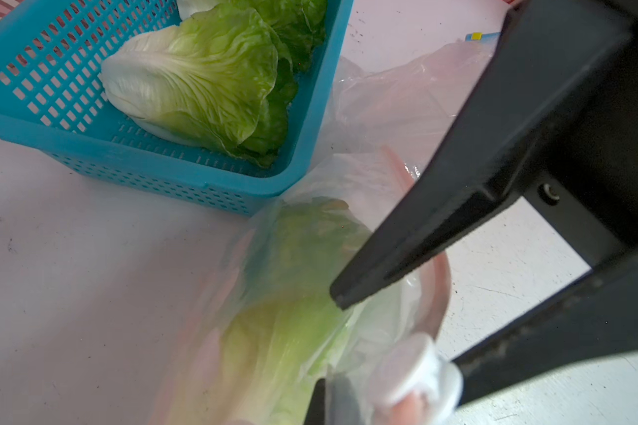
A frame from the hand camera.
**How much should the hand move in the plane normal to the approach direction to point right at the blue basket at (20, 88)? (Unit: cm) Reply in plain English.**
The alignment correction needed for the blue basket at (20, 88) in the end effector's frame is 25.3 cm left and 5.2 cm up.

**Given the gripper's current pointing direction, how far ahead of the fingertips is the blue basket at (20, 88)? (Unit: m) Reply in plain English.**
The approach depth from the fingertips to the blue basket at (20, 88) is about 0.222 m.

